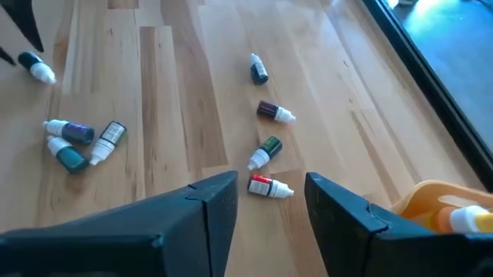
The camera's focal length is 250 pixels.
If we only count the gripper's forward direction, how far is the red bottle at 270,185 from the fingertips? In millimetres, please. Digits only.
129
